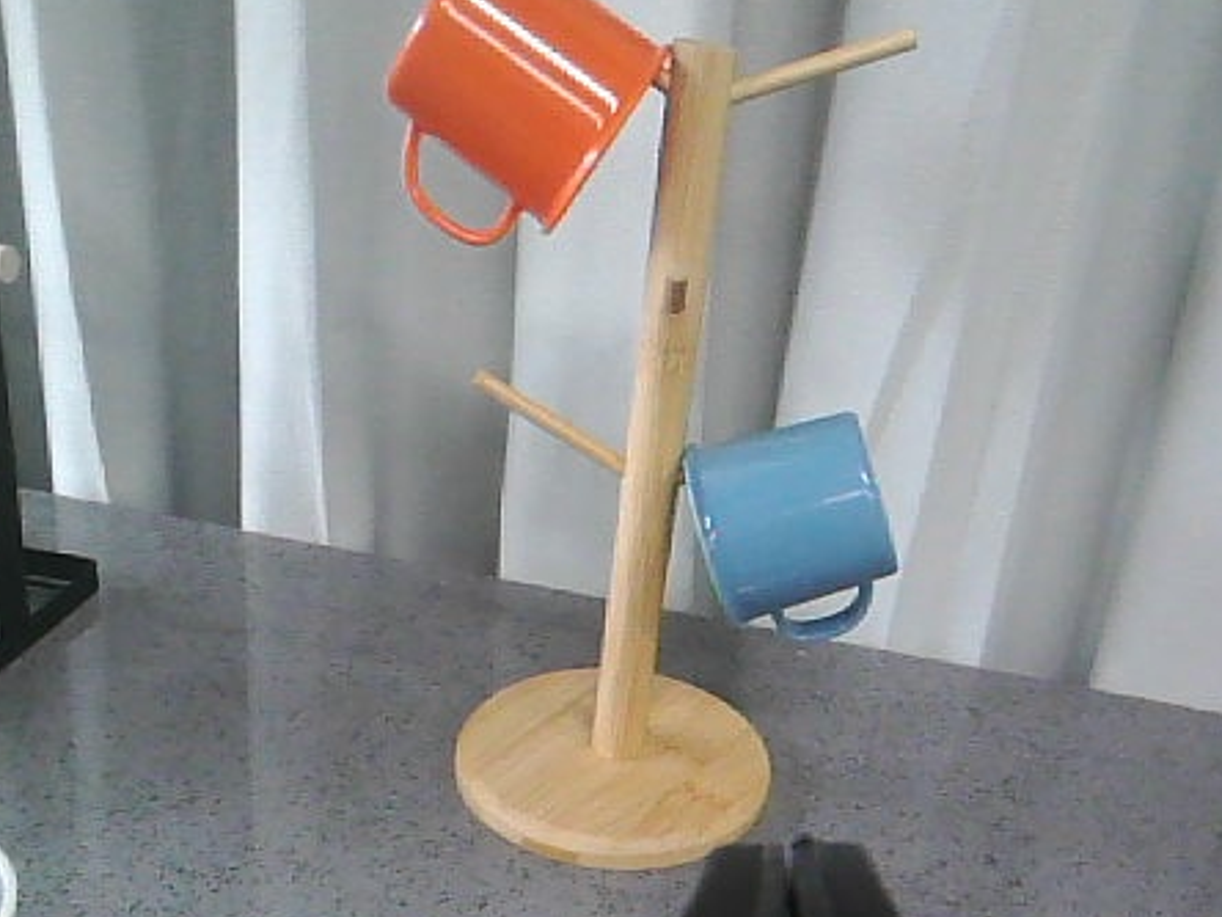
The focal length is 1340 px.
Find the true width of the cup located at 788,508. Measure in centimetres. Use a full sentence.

For the cup located at 788,508, the width is 6.7 cm.

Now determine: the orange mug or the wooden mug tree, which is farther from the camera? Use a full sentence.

Between the orange mug and the wooden mug tree, the greater distance from the camera belongs to the wooden mug tree.

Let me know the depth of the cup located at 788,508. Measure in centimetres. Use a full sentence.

The depth at the cup located at 788,508 is 48.9 cm.

